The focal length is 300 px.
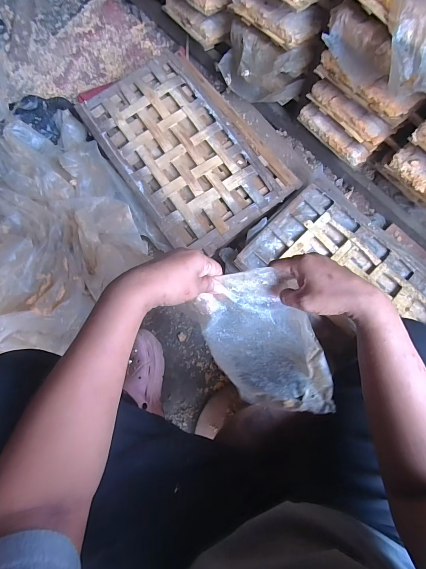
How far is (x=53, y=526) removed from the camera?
0.800 feet

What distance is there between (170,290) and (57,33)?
129.5 cm

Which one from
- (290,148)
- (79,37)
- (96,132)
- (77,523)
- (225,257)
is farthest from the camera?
(79,37)

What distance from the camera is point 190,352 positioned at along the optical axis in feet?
2.567

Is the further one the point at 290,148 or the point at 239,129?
the point at 290,148

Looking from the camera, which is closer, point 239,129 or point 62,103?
point 239,129

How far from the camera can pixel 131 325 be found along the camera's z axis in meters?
0.291

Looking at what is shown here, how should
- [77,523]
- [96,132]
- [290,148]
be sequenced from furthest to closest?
[290,148] → [96,132] → [77,523]

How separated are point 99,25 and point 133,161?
0.695m

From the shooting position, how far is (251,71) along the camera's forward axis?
805 millimetres

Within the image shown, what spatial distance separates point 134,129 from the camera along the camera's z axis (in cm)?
83.2

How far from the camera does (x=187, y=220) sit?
2.535ft

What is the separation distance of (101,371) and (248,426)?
1.071ft

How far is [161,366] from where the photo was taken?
694 mm

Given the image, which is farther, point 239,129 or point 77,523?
point 239,129

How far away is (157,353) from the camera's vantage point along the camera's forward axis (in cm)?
69.2

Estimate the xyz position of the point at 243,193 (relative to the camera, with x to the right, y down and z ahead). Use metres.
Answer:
(0.084, -0.247, 0.804)

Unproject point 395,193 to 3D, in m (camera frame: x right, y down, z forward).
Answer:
(0.551, -0.274, 0.891)

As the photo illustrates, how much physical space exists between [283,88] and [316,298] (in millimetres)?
742

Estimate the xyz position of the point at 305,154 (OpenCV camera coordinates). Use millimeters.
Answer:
(293, -412, 940)

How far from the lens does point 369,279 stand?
730 millimetres

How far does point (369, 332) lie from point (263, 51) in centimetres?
79.8

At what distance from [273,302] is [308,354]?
0.107m
